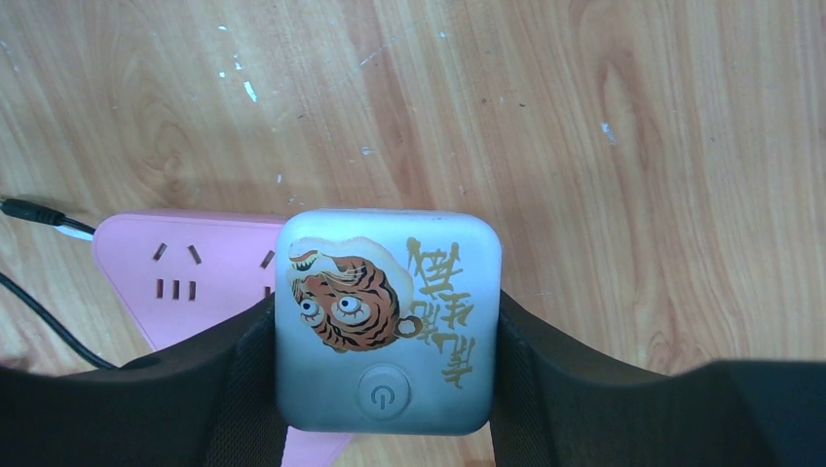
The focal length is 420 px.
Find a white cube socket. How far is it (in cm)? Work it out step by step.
Location: (388, 274)
Edge pixels: (382, 433), (389, 210)
Size in pixels = sqrt((389 - 382)^2 + (433 - 210)^2) = 223 px
Physical size ≈ 5.8 cm
Depth = focal length * physical size / size in pixels = 420 * 5.8 / 223 = 10.9 cm
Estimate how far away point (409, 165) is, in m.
0.181
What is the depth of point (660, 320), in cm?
19.6
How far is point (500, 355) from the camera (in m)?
0.101
